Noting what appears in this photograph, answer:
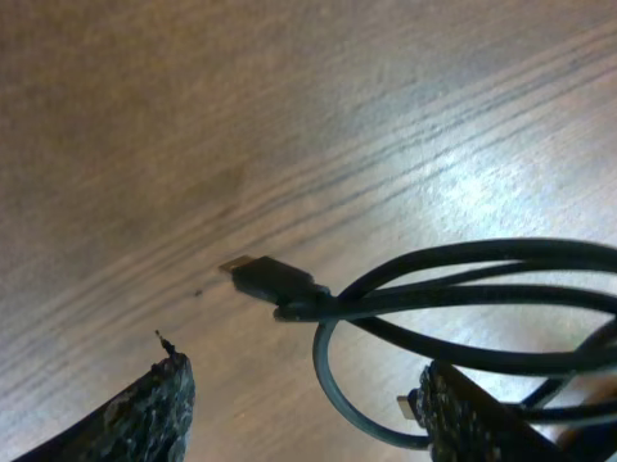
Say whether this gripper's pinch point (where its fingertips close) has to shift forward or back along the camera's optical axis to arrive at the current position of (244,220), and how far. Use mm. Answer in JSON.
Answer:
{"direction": "forward", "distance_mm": 82}

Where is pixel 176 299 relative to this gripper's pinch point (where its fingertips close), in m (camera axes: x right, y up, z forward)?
(-0.057, 0.005, 0.083)

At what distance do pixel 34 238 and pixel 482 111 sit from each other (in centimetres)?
20.3

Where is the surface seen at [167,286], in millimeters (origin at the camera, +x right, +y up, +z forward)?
(-58, -23, 174)

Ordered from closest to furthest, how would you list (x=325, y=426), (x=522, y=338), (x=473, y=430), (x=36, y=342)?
(x=473, y=430) → (x=36, y=342) → (x=325, y=426) → (x=522, y=338)

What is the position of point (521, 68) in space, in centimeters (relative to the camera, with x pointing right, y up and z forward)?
(10.8, 8.2, 20.7)

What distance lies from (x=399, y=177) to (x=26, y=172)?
0.151 meters

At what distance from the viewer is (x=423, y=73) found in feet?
0.612

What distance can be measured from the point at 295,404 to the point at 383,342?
60 mm

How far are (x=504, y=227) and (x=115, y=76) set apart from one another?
0.213 meters

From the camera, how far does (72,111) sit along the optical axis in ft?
0.460

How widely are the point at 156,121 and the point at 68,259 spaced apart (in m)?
0.061

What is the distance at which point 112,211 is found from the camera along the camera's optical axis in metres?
0.156

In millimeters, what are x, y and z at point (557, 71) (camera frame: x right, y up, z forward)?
(132, 85, 217)

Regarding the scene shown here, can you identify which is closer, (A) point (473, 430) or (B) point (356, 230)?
(A) point (473, 430)

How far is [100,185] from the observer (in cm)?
15.1

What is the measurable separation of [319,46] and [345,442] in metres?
0.220

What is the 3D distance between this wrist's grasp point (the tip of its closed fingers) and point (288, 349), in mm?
118

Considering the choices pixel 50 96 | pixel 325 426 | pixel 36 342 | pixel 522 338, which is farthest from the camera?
pixel 522 338

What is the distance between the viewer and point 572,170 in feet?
0.815

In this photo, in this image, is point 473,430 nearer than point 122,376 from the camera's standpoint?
Yes

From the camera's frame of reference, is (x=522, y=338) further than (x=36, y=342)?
Yes

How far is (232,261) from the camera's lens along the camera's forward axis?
7.15 inches

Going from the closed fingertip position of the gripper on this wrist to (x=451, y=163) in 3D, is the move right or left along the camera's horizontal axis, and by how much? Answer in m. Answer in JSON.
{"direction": "right", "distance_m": 0.072}

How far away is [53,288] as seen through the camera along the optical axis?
6.18 inches

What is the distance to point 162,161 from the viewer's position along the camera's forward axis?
0.515ft

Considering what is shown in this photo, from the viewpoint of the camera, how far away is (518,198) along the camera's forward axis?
9.37 inches
